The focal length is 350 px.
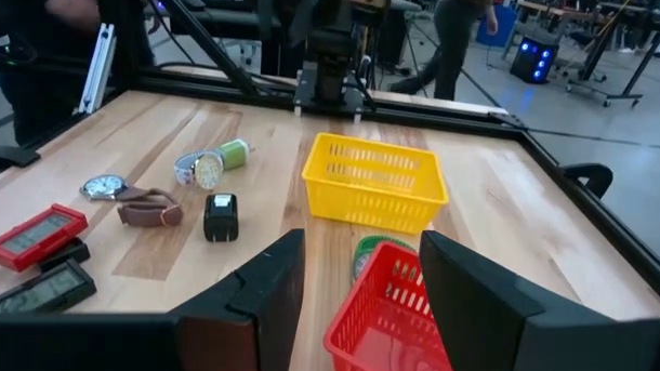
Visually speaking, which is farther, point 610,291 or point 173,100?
point 173,100

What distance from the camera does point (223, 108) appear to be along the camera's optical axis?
61.3 centimetres

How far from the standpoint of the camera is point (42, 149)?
43.7cm

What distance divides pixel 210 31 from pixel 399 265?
0.974 m

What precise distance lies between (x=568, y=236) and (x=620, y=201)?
7.849 feet

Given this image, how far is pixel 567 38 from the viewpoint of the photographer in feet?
14.080

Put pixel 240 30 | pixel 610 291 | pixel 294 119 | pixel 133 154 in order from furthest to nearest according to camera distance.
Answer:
pixel 240 30 → pixel 294 119 → pixel 133 154 → pixel 610 291

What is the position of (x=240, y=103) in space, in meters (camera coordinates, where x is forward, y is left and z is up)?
(0.639, 0.163, 0.150)

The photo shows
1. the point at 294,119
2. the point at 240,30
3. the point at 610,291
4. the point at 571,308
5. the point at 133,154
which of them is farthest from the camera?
the point at 240,30

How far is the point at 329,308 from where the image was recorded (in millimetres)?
301

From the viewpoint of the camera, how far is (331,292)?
1.034 ft

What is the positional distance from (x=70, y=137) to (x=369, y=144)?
40.2 cm

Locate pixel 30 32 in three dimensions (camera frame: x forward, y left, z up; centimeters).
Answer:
(64.2, 55.5, 28.3)

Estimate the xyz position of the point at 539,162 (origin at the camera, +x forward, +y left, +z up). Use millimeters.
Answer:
(590, -354, 39)

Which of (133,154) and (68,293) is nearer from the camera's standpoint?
(68,293)

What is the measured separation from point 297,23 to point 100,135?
0.362m

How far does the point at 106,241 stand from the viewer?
329mm

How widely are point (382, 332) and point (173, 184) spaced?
0.290 meters

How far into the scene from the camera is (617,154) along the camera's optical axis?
287.7 cm

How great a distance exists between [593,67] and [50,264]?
5369mm

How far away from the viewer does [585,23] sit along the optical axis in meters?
3.970

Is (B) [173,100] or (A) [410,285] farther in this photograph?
(B) [173,100]

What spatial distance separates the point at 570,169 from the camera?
0.523 m
